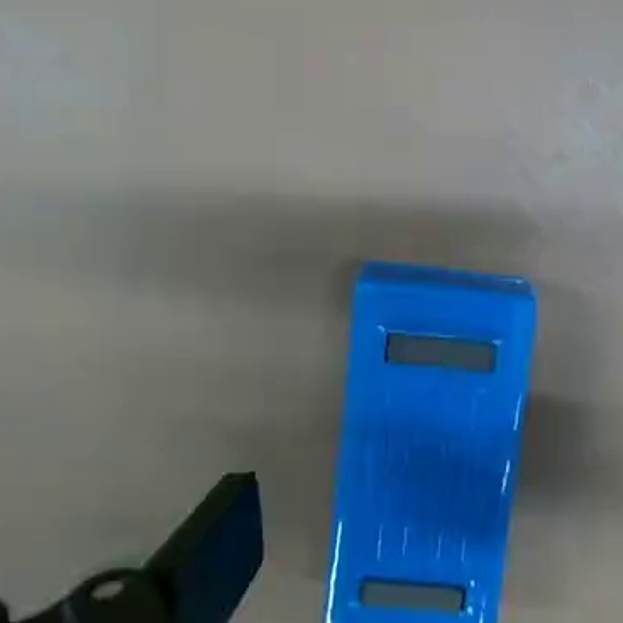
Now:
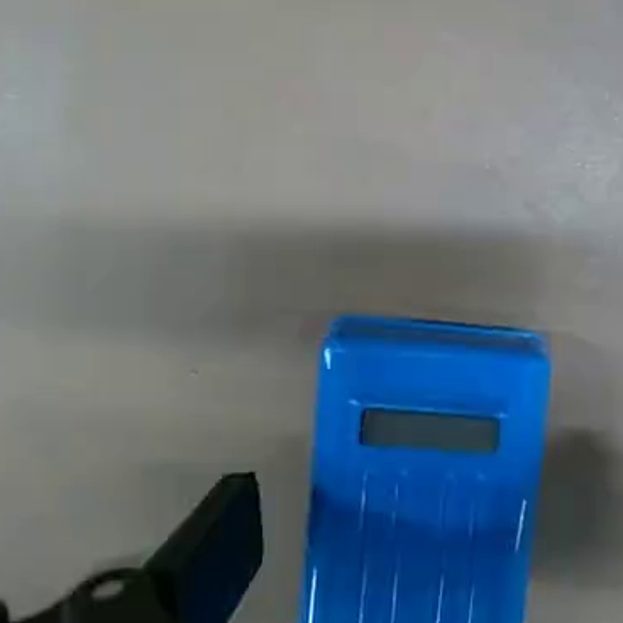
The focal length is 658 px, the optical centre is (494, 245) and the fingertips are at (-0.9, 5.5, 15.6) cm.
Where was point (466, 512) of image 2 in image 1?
[467, 422]
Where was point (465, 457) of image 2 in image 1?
[468, 376]
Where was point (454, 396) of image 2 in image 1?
[461, 325]
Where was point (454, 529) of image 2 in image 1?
[457, 439]
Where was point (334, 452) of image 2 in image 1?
[364, 370]
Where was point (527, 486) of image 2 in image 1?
[517, 403]
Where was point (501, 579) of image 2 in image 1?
[493, 488]
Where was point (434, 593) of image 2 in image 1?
[439, 501]
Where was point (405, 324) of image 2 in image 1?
[420, 269]
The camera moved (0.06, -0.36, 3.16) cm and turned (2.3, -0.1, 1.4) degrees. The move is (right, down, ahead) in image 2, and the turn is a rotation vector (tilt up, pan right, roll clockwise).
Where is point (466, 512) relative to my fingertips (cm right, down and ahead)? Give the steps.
Match in image 1: (467, 422)
Lens distortion: small
Without the rotation = (467, 422) rotated by (-2.3, 0.1, -1.4) degrees = (473, 451)
Shift in y = 451 - 512 = -61 px
Pixels from centre = 451 - 245 = 206 px
Depth = (focal length * move down - pixels from centre * move ahead) / shift = (658 * (-0.36) - 206 * 3.16) / (-61) = (-236.88 - 650.96) / (-61) = -887.84 / (-61) = 14.6 cm
Right of the camera = (x - centre x) * depth / focal length = (466 - 494) * 14.6 / 658 = -0.6 cm
Down from the camera = (y - centre y) * depth / focal length = (512 - 245) * 14.6 / 658 = 5.9 cm
Offset = (right, down, depth) - fingertips = (-0.6, 5.9, 14.6) - (-0.9, 5.5, 15.6) = (0.3, 0.4, -1.0) cm
Would the fingertips close on that exact spot? yes
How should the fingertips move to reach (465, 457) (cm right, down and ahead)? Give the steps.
Match in image 1: (468, 376)
Lens distortion: small
Without the rotation = (468, 376) rotated by (-2.3, 0.1, -1.4) degrees = (472, 404)
Shift in y = 404 - 457 = -53 px
Pixels from centre = 404 - 245 = 159 px
Depth = (focal length * move down - pixels from centre * move ahead) / shift = (658 * (-0.36) - 159 * 3.16) / (-53) = (-236.88 - 502.44) / (-53) = -739.32 / (-53) = 13.9 cm
Right of the camera = (x - centre x) * depth / focal length = (465 - 494) * 13.9 / 658 = -0.6 cm
Down from the camera = (y - centre y) * depth / focal length = (457 - 245) * 13.9 / 658 = 4.5 cm
Offset = (right, down, depth) - fingertips = (-0.6, 4.5, 13.9) - (-0.9, 5.5, 15.6) = (0.3, -1.0, -1.7) cm
Would the fingertips close on that exact spot? maybe
